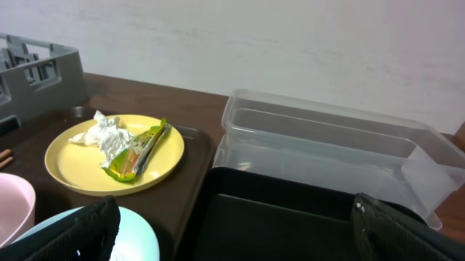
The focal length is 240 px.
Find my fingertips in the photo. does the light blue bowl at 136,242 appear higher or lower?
Lower
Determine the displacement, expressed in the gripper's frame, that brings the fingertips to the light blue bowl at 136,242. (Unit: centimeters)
8.9 centimeters to the left, 11.7 centimeters down, 8.4 centimeters forward
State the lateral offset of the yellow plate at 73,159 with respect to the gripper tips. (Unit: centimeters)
22.3 centimeters to the left
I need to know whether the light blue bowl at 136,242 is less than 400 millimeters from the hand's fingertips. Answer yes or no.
Yes
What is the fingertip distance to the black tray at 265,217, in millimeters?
About 224 millimeters
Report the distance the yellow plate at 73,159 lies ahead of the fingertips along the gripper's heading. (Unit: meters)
About 0.209 meters
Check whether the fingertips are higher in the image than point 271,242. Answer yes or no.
Yes
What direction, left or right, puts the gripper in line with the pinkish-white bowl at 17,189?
Left
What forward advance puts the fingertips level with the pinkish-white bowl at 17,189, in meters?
About 0.118 meters
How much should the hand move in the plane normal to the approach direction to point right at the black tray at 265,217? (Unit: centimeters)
4.4 centimeters to the right, 15.6 centimeters down
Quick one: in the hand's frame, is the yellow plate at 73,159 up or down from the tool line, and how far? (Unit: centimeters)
10.5 centimeters down
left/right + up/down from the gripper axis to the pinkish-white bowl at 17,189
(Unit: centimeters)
21.9 centimeters to the left, 8.4 centimeters down
